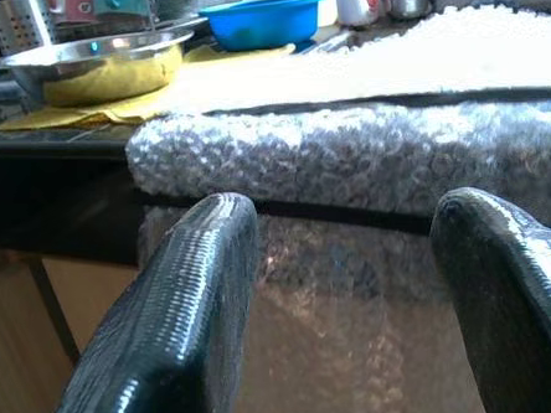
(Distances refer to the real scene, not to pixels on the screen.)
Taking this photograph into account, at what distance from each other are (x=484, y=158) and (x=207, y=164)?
14.9cm

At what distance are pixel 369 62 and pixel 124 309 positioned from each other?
0.25 meters

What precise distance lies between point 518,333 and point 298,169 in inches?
7.95

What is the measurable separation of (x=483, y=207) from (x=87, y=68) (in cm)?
40.4

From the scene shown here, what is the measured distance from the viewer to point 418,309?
0.829 feet

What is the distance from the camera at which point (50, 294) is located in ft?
1.69

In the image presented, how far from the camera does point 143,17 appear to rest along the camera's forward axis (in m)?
0.71

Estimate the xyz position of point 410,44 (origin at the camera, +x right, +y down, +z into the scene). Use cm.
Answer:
(7.8, -9.4, 28.1)

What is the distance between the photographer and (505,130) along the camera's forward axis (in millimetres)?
214

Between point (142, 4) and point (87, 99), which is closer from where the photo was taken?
point (87, 99)

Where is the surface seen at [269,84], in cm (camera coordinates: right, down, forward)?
(-0.3, -7.6, 30.9)

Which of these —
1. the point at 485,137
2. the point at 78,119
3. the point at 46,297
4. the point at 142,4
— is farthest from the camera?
the point at 142,4

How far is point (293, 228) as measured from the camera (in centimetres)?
27.8

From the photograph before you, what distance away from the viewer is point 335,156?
25.1cm

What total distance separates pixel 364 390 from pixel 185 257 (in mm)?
238

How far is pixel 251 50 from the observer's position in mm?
615

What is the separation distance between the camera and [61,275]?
0.49 metres

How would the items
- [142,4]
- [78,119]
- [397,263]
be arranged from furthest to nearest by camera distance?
[142,4] > [78,119] > [397,263]

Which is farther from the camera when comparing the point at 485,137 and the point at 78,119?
the point at 78,119

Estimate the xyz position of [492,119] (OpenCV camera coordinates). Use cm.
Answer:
(9.8, -3.9, 21.8)

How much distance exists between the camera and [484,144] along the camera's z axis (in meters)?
0.22

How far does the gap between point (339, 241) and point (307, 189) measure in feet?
0.11

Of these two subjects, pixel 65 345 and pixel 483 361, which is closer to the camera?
pixel 483 361
